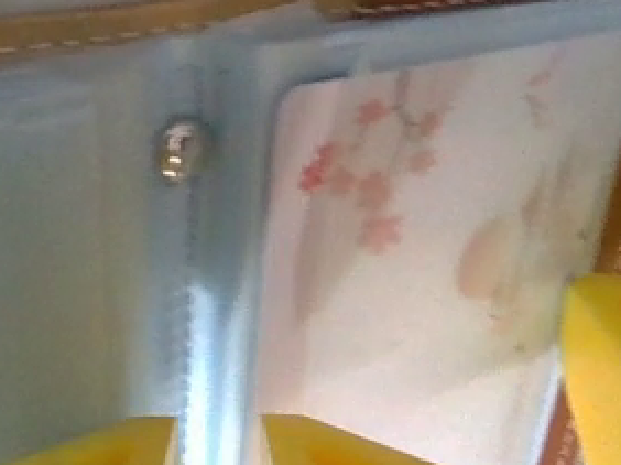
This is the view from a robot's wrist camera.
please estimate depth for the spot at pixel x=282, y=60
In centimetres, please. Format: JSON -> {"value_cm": 8.3}
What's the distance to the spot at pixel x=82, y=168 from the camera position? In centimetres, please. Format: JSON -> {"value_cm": 8.2}
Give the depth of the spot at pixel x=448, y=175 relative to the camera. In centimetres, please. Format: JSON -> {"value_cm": 10.5}
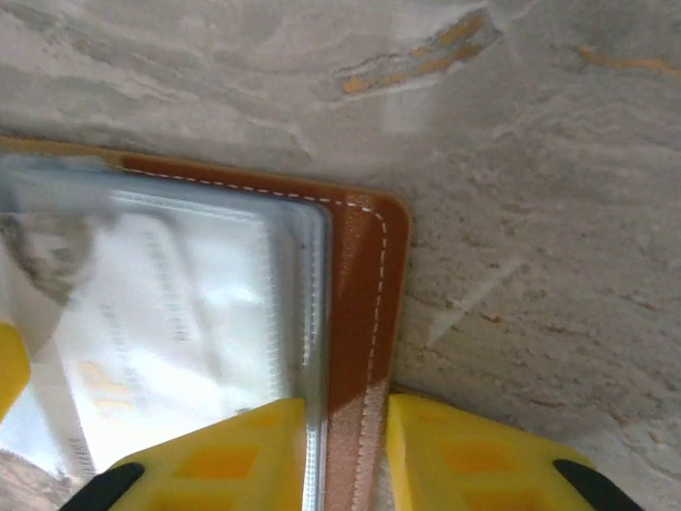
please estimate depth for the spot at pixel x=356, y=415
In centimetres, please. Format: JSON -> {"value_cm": 9.5}
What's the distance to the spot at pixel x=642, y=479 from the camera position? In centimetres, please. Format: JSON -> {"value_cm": 8.2}
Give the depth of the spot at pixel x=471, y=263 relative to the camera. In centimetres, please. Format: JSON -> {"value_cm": 7.5}
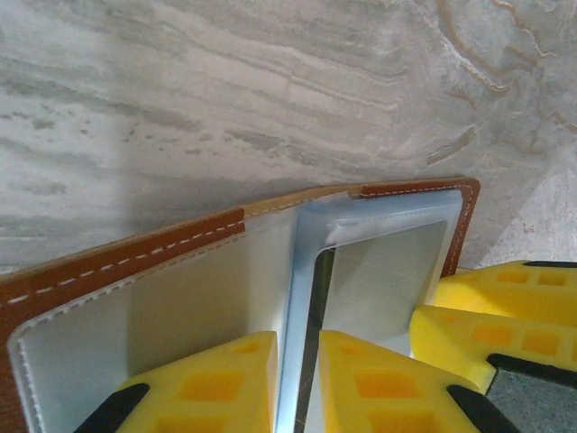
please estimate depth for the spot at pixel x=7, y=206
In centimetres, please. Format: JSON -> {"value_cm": 6.6}
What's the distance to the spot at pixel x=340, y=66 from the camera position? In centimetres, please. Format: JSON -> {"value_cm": 8.9}
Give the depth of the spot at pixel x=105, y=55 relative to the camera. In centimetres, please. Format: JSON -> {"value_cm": 6.4}
